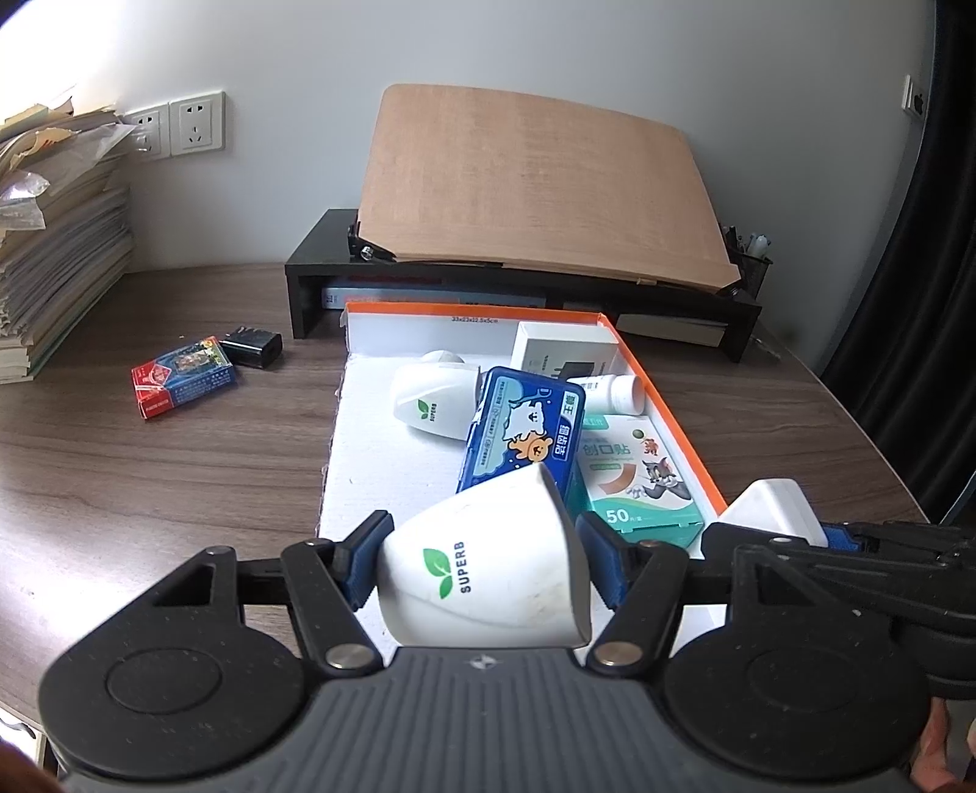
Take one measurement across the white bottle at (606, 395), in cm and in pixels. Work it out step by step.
True size ≈ 2.9 cm
Edge pixels: (606, 375), (606, 414)
Apparent size = 414 − 375 = 39 px
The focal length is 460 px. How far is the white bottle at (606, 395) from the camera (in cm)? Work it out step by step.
Depth = focal length × true size ÷ apparent size = 460 × 2.9 ÷ 39 = 34.2 cm
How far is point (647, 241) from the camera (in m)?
0.417
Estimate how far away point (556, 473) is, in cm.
24.1
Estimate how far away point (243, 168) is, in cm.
47.0
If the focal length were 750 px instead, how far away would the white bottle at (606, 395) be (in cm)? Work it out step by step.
Depth = focal length × true size ÷ apparent size = 750 × 2.9 ÷ 39 = 55.8 cm
